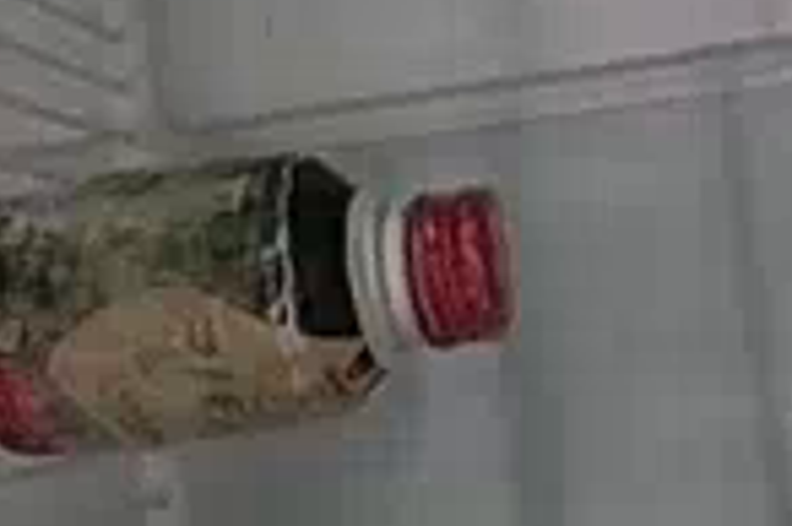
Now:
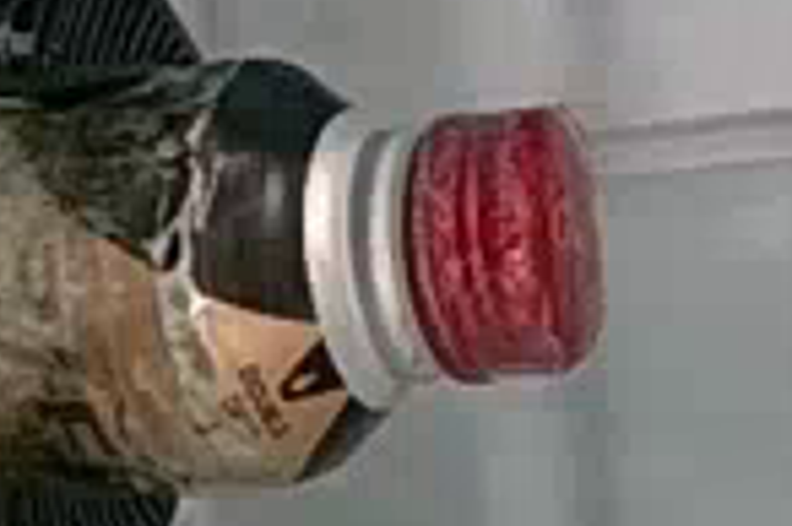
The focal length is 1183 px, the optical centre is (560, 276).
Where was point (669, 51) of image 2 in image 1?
[580, 2]
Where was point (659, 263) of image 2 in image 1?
[578, 187]
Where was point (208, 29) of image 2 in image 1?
out of view
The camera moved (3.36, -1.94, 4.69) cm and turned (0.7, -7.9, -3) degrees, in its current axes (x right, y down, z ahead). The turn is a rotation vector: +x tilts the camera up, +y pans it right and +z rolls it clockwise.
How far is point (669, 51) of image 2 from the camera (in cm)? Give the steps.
Same point in image 1: (580, 2)
Lens distortion: small
With the camera's turn undone = (580, 2) rotated by (-0.7, 7.9, 3) degrees = (758, 20)
Shift in x = 758 - 669 = 89 px
Pixels from centre = 758 - 560 = 198 px
Depth = (focal length * move right - pixels from centre * move ahead) / shift = (1183 * 3.36 - 198 * 4.69) / 89 = (3974.88 - 928.62) / 89 = 3046.26 / 89 = 34.2 cm
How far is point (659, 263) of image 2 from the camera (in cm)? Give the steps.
Same point in image 1: (578, 187)
Lens distortion: small
With the camera's turn undone = (578, 187) rotated by (-0.7, 7.9, 3) degrees = (747, 206)
Shift in x = 747 - 659 = 88 px
Pixels from centre = 747 - 560 = 187 px
Depth = (focal length * move right - pixels from centre * move ahead) / shift = (1183 * 3.36 - 187 * 4.69) / 88 = (3974.88 - 877.03) / 88 = 3097.85 / 88 = 35.2 cm
